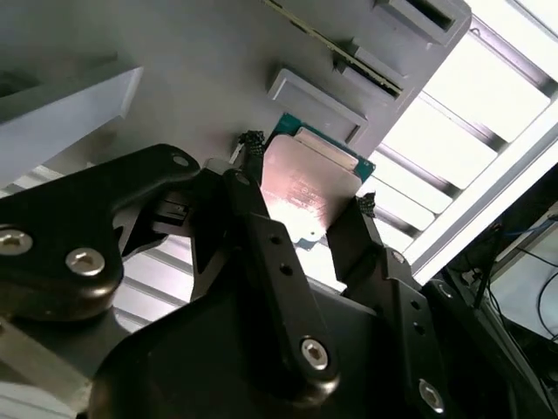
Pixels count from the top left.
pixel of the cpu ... column 307, row 185
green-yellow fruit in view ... no
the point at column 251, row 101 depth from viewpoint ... 20.1 cm
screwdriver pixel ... screwdriver not visible
